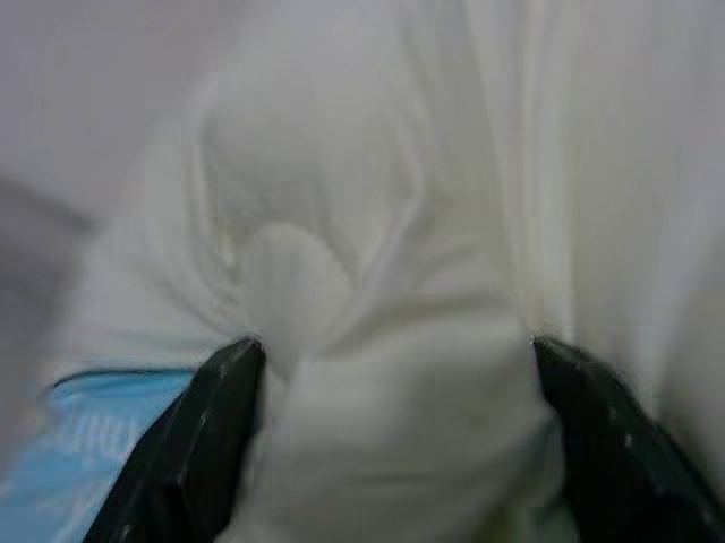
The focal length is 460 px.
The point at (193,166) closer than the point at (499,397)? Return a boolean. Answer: False
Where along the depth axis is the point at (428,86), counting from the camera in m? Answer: About 0.096m.
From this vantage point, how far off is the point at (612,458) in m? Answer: The depth is 0.075m.
